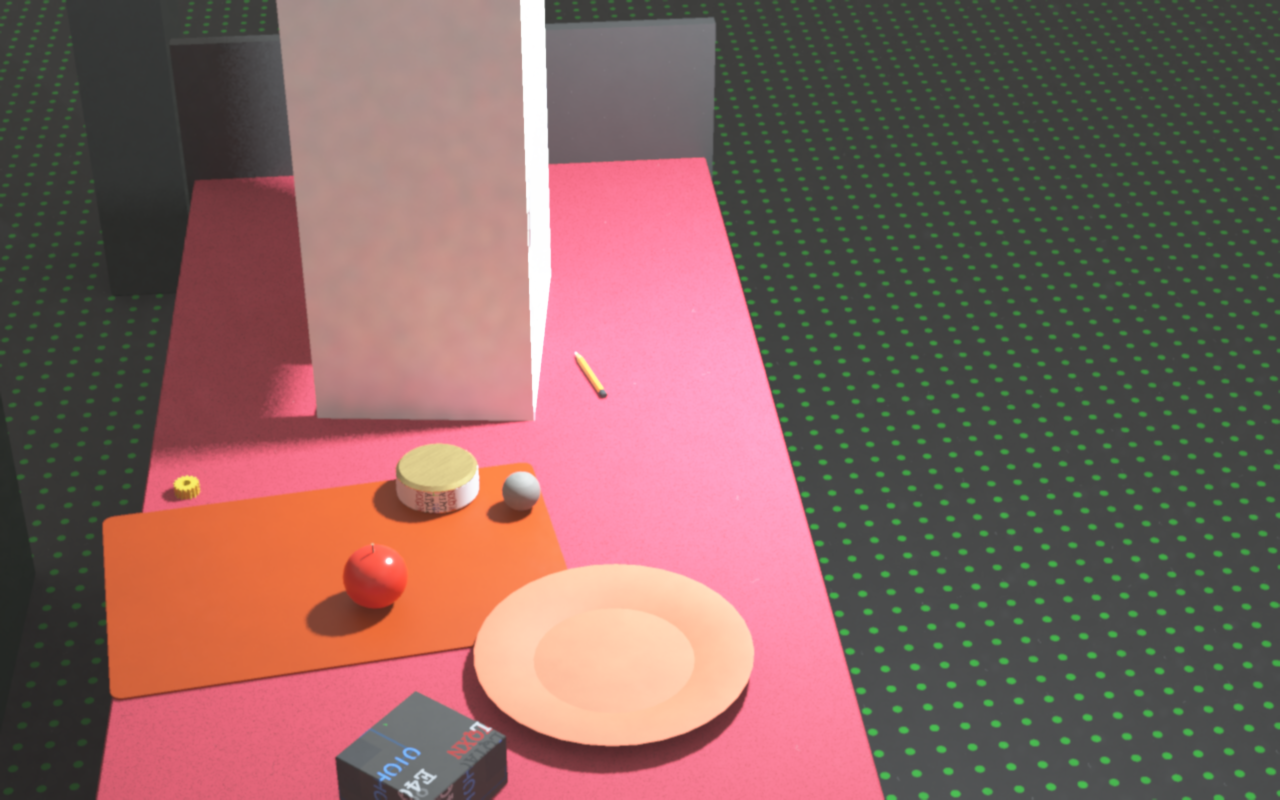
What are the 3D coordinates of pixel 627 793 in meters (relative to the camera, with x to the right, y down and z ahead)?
(-0.011, 0.342, 1.851)

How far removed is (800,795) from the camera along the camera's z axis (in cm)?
184.9

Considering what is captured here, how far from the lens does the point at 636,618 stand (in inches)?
80.34

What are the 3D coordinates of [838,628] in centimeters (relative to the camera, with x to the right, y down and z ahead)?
(28.5, 32.8, 305.5)

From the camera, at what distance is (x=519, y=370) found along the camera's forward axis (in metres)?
2.302

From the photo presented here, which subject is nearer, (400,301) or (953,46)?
(400,301)

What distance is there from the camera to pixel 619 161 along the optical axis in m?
2.862

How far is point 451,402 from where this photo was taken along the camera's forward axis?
232.7 centimetres

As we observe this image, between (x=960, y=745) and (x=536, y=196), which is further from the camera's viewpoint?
(x=960, y=745)

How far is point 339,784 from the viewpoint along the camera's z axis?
1824mm

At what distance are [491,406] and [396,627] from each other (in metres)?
0.368

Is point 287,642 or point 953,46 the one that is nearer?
point 287,642

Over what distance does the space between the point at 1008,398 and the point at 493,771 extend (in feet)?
6.256

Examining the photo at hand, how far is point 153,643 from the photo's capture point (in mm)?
2015

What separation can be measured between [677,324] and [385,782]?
0.873m

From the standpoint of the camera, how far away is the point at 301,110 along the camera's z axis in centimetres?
213.8

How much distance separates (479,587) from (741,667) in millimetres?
286
